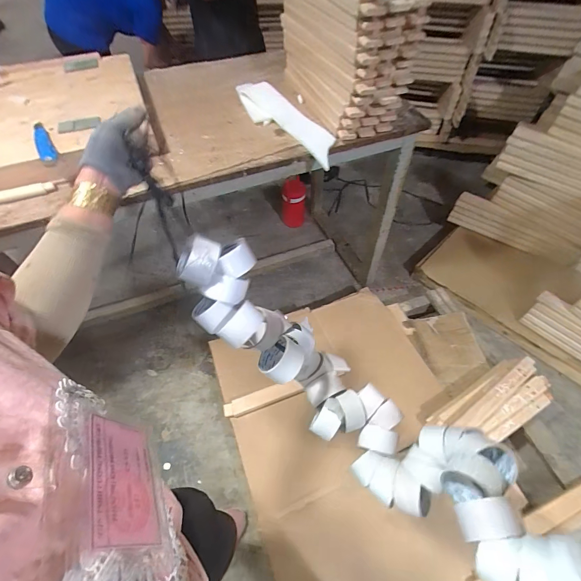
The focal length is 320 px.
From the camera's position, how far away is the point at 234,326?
56.2cm

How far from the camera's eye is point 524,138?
4.512ft

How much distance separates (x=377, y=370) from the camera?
1.25 metres

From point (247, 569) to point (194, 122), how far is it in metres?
1.36

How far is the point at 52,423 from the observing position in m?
0.19

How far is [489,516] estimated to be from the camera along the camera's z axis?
0.46 meters

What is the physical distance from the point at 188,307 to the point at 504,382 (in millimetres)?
1306

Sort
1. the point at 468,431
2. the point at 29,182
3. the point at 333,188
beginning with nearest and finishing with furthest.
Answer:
the point at 468,431
the point at 29,182
the point at 333,188

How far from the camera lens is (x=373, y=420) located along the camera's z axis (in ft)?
2.23

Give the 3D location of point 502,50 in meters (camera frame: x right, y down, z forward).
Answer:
(1.389, -1.567, 2.096)

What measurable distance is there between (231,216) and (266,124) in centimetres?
106.7

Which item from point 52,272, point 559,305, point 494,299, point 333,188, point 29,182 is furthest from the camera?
point 333,188

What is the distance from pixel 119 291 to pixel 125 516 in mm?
1588

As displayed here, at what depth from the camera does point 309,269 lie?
165.4 centimetres

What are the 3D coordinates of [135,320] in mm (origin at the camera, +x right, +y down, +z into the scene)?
(-735, 142, 1516)

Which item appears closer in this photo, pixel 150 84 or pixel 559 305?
pixel 150 84

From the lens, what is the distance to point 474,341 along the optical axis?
4.322 feet

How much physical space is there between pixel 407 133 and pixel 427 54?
1.43 m

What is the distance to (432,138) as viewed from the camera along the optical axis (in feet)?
7.78

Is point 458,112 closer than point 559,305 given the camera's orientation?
No

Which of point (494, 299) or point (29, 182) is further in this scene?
point (494, 299)

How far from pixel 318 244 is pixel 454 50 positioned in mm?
1611

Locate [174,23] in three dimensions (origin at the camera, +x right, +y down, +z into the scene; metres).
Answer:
(-0.664, -1.525, 1.831)
